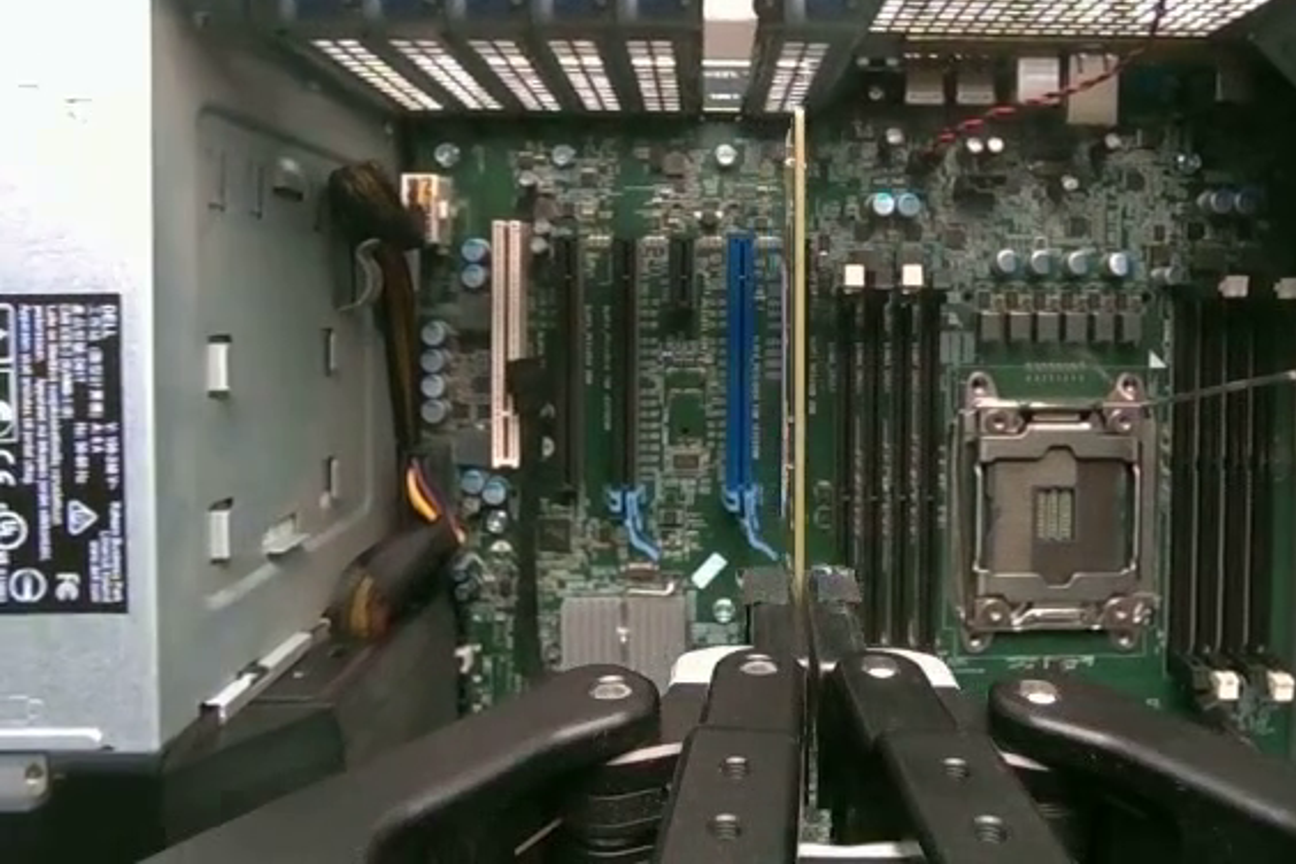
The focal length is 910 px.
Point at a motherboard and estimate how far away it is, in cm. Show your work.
Pixel: (1039, 288)
Opposite edges: (421, 385), (1287, 405)
Size in the image = √((1287 - 421)² + (405 - 385)²) = 866 px
Physical size ≈ 31.7 cm
Depth = focal length × physical size / size in the image = 910 × 31.7 / 866 = 33.3 cm
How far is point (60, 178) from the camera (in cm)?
17.9
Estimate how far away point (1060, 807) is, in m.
0.094
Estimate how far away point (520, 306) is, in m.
0.315
